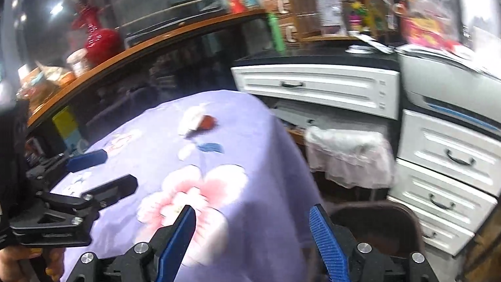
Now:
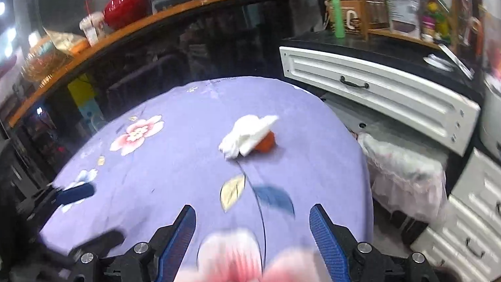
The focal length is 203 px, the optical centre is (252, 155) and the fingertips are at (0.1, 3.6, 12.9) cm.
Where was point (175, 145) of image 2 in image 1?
[149, 141]
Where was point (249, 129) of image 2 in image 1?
[193, 114]
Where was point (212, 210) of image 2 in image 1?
[172, 164]
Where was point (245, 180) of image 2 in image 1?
[193, 145]
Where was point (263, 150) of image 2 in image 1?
[206, 128]
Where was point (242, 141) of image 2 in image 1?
[190, 122]
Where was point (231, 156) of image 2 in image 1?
[186, 135]
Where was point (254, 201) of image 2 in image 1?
[198, 152]
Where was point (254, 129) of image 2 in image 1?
[197, 113]
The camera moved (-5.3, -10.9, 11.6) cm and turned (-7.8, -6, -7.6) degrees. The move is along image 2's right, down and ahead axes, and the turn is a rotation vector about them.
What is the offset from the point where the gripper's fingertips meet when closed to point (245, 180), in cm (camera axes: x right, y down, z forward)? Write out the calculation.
Same point in image 1: (193, 145)
Lens distortion: small
With the camera's turn undone = (193, 145) rotated by (7.8, 6, 7.6) degrees = (218, 111)
Parallax in y = 111 - 180 = -69 px
Pixels from centre = 111 - 155 = -44 px
Depth = (focal length × move down - pixels from centre × move ahead) / parallax = (203 × (-10.9) - (-44) × 11.6) / (-69) = (-2212.7 - (-510.4)) / (-69) = -1702.3 / (-69) = 24.7 cm
Right of the camera = (x - centre x) × depth / focal length = (245 - 252) × 24.7 / 203 = -0.9 cm
Down from the camera = (y - centre y) × depth / focal length = (180 - 155) × 24.7 / 203 = 3.0 cm
From the fingertips = (right, down, depth) - fingertips = (-0.9, 3.0, 24.7) - (0.1, 3.6, 12.9) = (-1.0, -0.6, 11.8) cm
Would closing now pinch that exact spot? no
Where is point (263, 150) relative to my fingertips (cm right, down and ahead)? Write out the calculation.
Same point in image 1: (206, 128)
Lens distortion: small
With the camera's turn undone = (206, 128) rotated by (7.8, 6, 7.6) degrees = (233, 95)
Parallax in y = 95 - 150 = -55 px
Pixels from centre = 95 - 155 = -60 px
Depth = (focal length × move down - pixels from centre × move ahead) / parallax = (203 × (-10.9) - (-60) × 11.6) / (-55) = (-2212.7 - (-696)) / (-55) = -1516.7 / (-55) = 27.6 cm
Right of the camera = (x - centre x) × depth / focal length = (263 - 252) × 27.6 / 203 = 1.5 cm
Down from the camera = (y - centre y) × depth / focal length = (150 - 155) × 27.6 / 203 = -0.7 cm
From the fingertips = (right, down, depth) - fingertips = (1.5, -0.7, 27.6) - (0.1, 3.6, 12.9) = (1.4, -4.3, 14.7) cm
Would closing now pinch that exact spot? no
